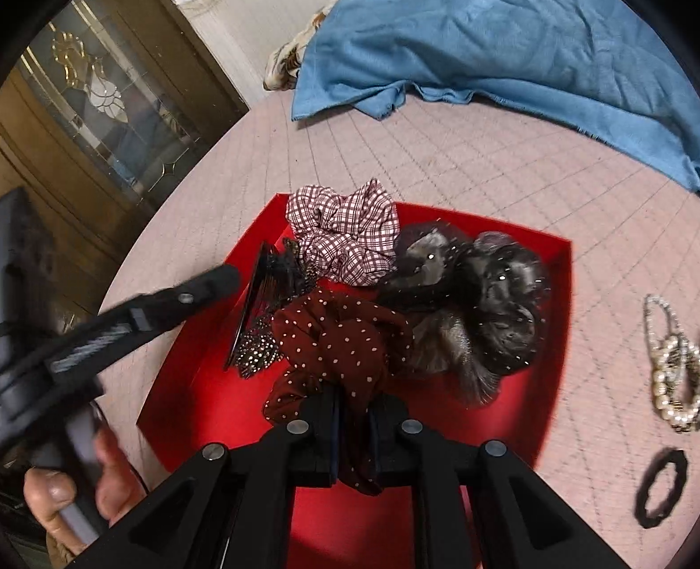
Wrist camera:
Straight-line distance, the spot at 481,152 to the spot at 484,236? Report lengths in cm. Reply in plain English.

Straight-line distance, the spot at 481,152 to the spot at 484,236: 17.4 centimeters.

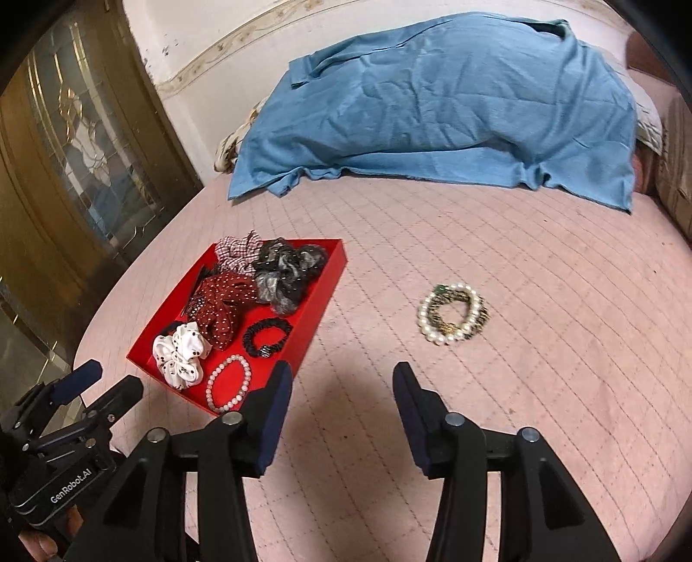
Straight-line distance, the spot at 428,245 to the spot at 293,336? Report lengths in cm. Reply in plain English.

Straight-line distance, the spot at 428,245 to the spot at 293,336: 20.5 centimeters.

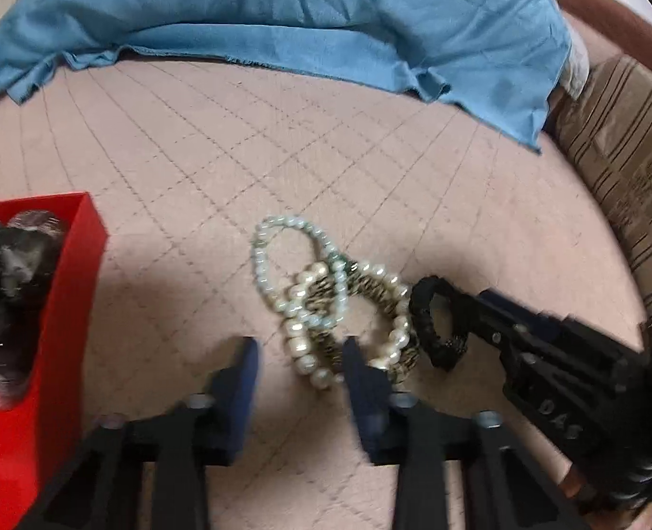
Straight-line distance, the spot at 260,362 to the spot at 185,147? Report lengths in cm. Reply in plain English.

Straight-line distance, the spot at 260,362 to the spot at 185,147: 15.4 centimeters.

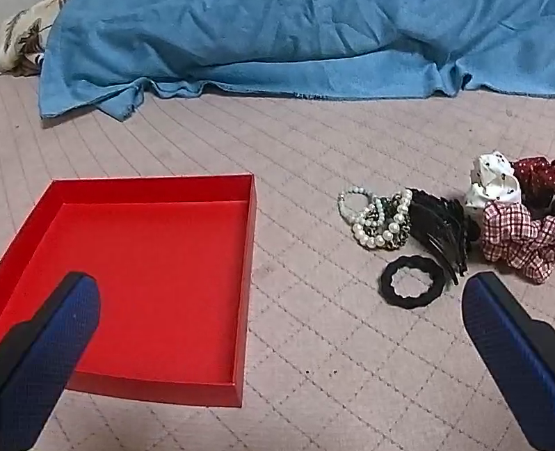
Straight-line distance, the spot at 250,47 to the spot at 213,37? Report lengths in cm. Reply in plain English.

Straight-line distance, the spot at 250,47 to the spot at 213,37: 6.2 centimeters.

